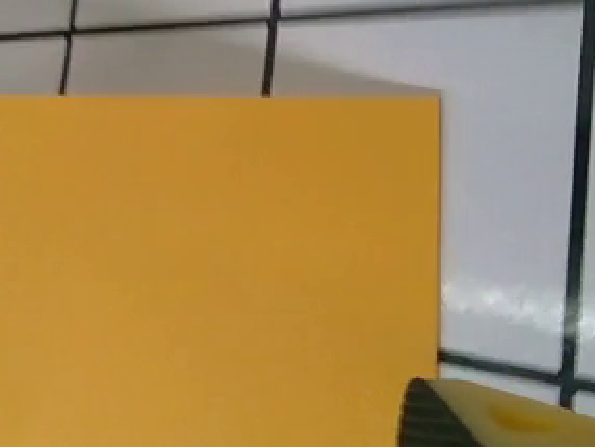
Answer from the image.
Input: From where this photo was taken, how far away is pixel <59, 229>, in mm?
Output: 239 mm
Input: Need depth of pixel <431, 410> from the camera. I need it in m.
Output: 0.088 m
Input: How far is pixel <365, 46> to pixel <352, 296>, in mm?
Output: 77 mm
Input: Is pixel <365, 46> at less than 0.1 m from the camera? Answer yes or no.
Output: No
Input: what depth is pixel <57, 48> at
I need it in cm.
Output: 33.0 cm
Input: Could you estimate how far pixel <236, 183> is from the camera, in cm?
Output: 24.9 cm
